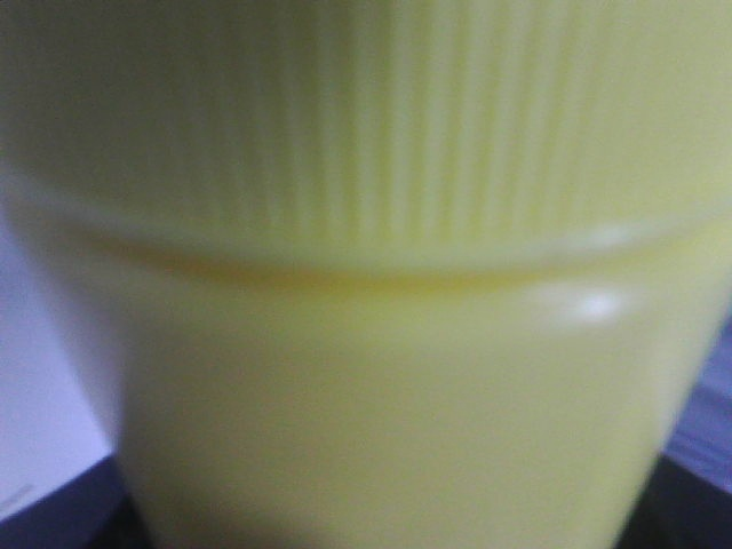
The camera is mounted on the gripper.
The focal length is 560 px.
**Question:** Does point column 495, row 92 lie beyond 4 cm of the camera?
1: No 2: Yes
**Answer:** 2

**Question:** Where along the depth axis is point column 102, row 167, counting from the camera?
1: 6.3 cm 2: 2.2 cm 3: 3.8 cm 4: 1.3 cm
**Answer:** 1

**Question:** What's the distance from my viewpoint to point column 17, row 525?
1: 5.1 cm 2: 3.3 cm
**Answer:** 1

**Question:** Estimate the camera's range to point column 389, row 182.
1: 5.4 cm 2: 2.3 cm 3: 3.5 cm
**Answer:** 1

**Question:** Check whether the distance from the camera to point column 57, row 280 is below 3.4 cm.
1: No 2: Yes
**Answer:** 1

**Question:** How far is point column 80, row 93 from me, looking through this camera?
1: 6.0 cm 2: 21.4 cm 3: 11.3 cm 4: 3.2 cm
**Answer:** 1

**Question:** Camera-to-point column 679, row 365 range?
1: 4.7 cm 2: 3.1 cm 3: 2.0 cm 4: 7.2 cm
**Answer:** 4

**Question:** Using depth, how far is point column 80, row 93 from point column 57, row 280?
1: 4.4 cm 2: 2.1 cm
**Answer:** 2

